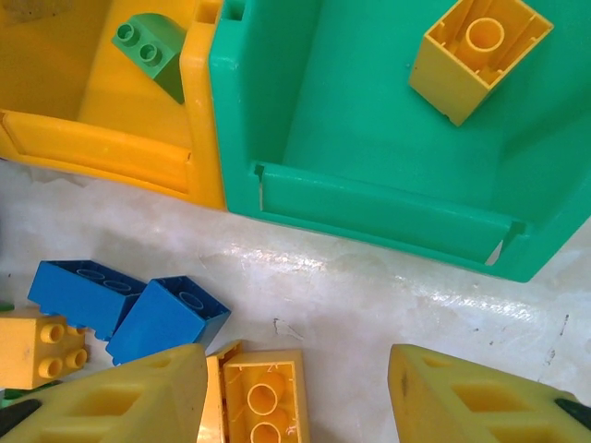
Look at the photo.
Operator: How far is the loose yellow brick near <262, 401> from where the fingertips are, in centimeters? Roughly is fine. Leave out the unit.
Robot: 8
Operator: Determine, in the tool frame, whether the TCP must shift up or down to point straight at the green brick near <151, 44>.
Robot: up
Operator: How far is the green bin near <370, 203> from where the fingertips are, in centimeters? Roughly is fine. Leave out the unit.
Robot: 6
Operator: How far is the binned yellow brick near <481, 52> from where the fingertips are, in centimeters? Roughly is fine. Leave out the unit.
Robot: 12
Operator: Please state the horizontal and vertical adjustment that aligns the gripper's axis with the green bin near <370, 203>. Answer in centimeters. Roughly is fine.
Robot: right by 3, up by 2
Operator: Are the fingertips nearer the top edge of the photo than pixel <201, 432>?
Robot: yes
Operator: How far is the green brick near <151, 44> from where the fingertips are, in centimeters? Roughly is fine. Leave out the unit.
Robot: 15
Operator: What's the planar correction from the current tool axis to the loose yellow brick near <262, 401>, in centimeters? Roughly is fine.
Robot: left by 1, down by 6
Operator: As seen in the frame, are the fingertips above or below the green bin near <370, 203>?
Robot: below
